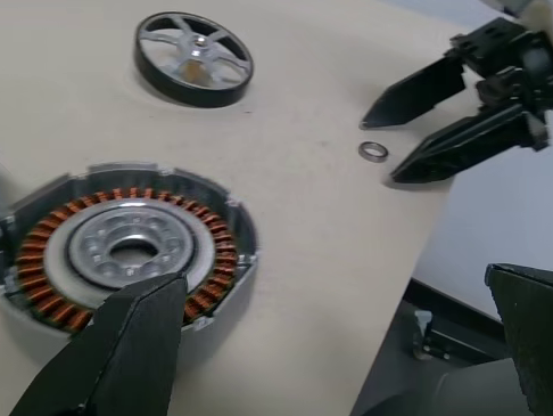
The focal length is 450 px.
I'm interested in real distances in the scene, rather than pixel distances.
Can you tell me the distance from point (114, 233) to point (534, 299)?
5.21 inches

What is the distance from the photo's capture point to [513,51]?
23.2 centimetres

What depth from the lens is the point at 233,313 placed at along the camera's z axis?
6.56 inches

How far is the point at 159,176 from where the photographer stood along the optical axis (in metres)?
0.186

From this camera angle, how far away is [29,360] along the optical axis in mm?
142

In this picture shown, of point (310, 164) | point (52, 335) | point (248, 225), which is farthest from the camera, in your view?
point (310, 164)

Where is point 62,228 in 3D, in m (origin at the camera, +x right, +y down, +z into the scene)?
(-0.074, 0.007, 0.156)

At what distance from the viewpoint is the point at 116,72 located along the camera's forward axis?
0.299 m

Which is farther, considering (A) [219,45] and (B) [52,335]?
(A) [219,45]

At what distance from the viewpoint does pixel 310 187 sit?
244 millimetres

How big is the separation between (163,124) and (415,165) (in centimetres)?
14.4

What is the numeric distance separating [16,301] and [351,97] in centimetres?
27.0

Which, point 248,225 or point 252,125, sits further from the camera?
point 252,125

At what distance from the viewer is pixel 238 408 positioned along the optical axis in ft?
0.468

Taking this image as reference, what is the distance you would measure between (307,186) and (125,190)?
0.099 metres

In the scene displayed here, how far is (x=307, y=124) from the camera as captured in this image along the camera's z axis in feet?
0.976

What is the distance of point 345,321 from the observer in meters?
0.180

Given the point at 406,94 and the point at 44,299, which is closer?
the point at 44,299

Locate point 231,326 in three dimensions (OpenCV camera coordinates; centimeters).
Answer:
(-1.6, 4.4, 16.5)

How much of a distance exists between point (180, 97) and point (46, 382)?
24.4 centimetres

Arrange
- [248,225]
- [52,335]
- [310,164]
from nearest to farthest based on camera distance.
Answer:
[52,335], [248,225], [310,164]

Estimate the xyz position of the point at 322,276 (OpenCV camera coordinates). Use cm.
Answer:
(2.0, 3.0, 19.7)

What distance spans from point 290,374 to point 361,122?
0.202m
